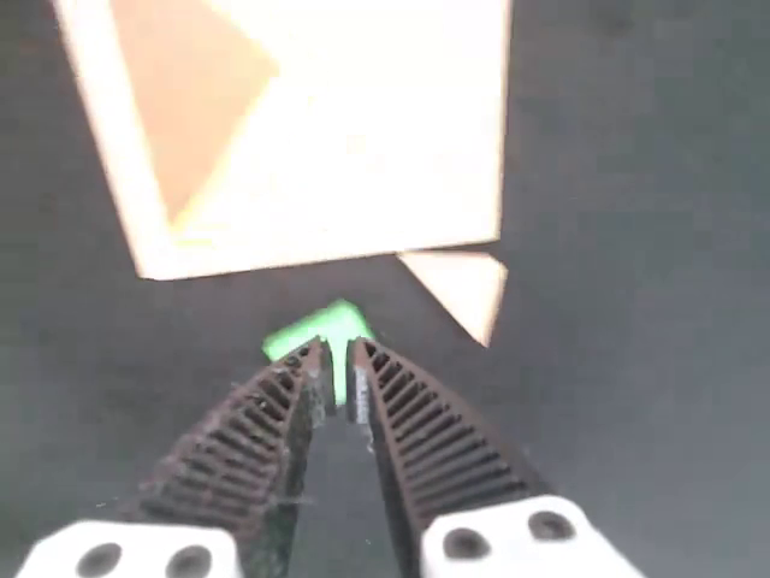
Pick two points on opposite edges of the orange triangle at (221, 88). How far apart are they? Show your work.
Real size ≈ 4.4 cm
Edges: (138, 111), (275, 74)
Size in pixels = √((275 − 138)² + (111 − 74)²) = 142 px
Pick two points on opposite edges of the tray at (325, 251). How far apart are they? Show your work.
Real size ≈ 13.5 cm
Edges: (95, 140), (503, 140)
Size in pixels = 503 − 95 = 408 px
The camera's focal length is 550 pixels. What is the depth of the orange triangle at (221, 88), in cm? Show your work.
Depth = focal length × real size ÷ size in pixels = 550 × 4.4 ÷ 142 = 17.0 cm
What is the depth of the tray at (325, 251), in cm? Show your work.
Depth = focal length × real size ÷ size in pixels = 550 × 13.5 ÷ 408 = 18.2 cm
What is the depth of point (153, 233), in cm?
19.0
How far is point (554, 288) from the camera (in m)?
0.224
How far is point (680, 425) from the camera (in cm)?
27.2
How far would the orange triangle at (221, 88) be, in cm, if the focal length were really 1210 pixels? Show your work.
Depth = focal length × real size ÷ size in pixels = 1210 × 4.4 ÷ 142 = 37.5 cm
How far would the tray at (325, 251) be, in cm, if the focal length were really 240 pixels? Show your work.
Depth = focal length × real size ÷ size in pixels = 240 × 13.5 ÷ 408 = 7.9 cm
